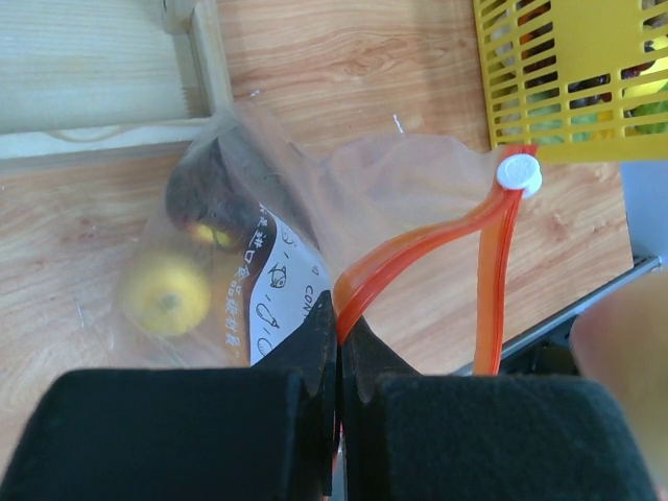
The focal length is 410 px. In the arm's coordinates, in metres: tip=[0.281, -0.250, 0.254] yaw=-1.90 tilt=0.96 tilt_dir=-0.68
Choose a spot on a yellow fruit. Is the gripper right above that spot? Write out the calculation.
Yellow fruit: pixel (163, 291)
Spot straight below the gripper: (224, 272)
Error right in the image ≈ -0.052 m
Error up in the image ≈ -0.014 m
Image right, in the arm's axes = (cos(yaw), sin(yaw)) = (cos(-1.90), sin(-1.90)) = (-0.323, -0.946)
Image up, in the arm's axes = (-sin(yaw), cos(yaw)) = (0.946, -0.323)
Move = error right × image right + error up × image up = -0.052 × (-0.323, -0.946) + (-0.014) × (0.946, -0.323) = (0.004, 0.054) m
Target = tip + move = (0.281, -0.250) + (0.004, 0.054) = (0.285, -0.196) m
Distance to move = √(0.004² + 0.054²) = 0.054 m
Lined up (within 0.02 m)? 0.054 ≥ 0.02, so no
